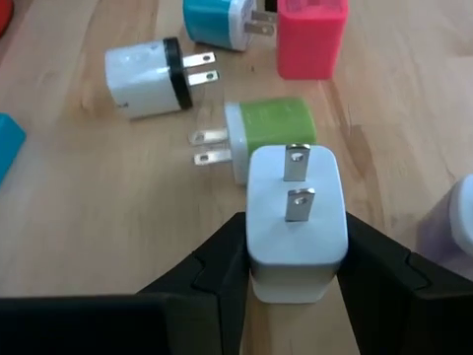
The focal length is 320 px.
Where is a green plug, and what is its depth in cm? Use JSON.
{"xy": [269, 125], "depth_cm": 12.5}
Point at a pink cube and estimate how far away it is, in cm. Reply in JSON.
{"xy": [313, 39], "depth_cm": 15.9}
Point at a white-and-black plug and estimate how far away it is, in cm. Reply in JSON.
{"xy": [148, 77], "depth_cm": 14.4}
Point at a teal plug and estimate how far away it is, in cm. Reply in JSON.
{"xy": [220, 19], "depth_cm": 17.3}
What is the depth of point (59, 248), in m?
0.128
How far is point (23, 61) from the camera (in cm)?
18.8
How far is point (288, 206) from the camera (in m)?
0.084
